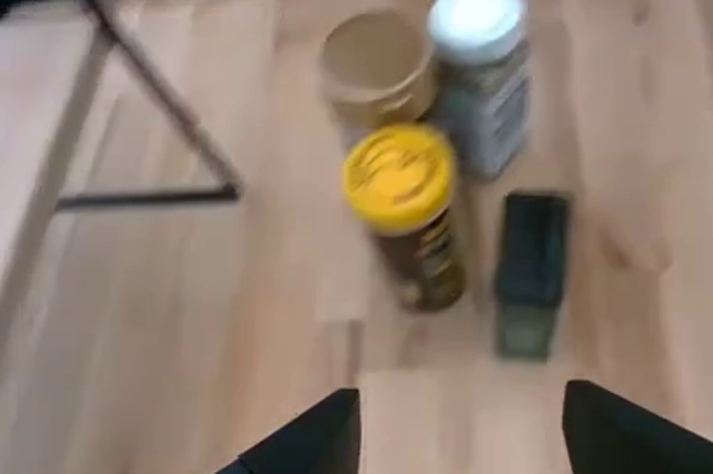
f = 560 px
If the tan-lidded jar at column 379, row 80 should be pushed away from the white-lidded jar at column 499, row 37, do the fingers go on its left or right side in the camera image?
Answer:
right
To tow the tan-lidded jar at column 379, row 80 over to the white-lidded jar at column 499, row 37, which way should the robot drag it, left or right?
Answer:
right
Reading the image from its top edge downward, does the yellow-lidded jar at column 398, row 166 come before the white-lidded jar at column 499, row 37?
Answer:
no
